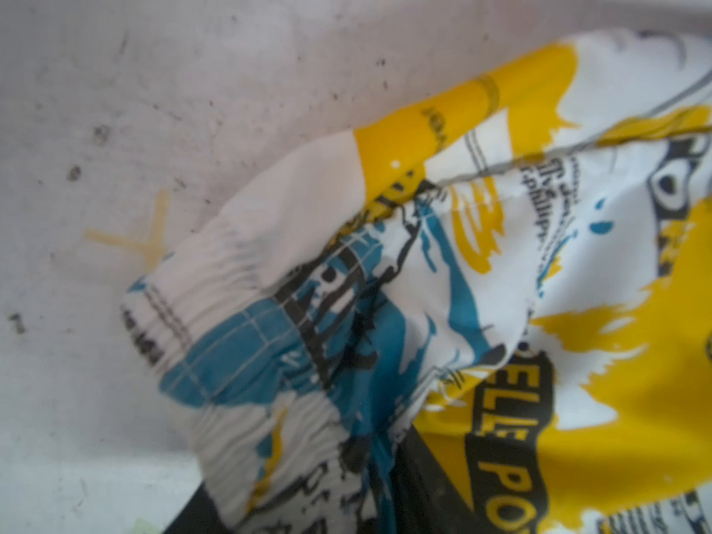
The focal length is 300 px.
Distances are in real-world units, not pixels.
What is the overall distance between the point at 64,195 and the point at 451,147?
98mm

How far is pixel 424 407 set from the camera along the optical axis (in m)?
0.09

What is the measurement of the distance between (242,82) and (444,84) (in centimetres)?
5.4

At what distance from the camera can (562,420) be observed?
9.9cm

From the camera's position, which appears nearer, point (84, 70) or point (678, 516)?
point (84, 70)

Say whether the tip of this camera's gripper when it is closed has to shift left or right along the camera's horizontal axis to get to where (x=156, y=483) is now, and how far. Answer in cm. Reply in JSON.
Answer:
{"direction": "left", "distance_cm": 5.3}

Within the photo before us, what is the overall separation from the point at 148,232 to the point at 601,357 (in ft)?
0.44

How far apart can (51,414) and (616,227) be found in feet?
0.54

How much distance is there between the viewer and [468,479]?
93mm

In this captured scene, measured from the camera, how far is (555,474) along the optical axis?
9.8 cm

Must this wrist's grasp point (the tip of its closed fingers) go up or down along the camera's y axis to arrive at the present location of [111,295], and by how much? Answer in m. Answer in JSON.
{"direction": "up", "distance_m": 0.041}

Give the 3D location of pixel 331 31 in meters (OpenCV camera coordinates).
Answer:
(-0.007, -0.056, 0.075)

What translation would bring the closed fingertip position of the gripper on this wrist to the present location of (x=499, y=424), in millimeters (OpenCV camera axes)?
(53, -4, 2)

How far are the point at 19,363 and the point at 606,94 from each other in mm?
165

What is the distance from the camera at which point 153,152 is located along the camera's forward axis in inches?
2.80

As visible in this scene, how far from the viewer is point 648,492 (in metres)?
0.10

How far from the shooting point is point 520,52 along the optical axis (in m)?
0.08

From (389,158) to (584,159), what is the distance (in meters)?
0.05

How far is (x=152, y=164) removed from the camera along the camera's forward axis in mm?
72

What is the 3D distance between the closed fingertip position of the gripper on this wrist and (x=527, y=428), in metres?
0.06

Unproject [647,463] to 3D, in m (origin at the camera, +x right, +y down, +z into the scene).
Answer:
(0.084, 0.053, 0.099)

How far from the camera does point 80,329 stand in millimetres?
76

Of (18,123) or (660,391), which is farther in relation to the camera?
(660,391)

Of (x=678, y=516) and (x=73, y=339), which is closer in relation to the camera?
(x=73, y=339)

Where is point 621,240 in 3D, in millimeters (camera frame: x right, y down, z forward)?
(71, -7, 89)
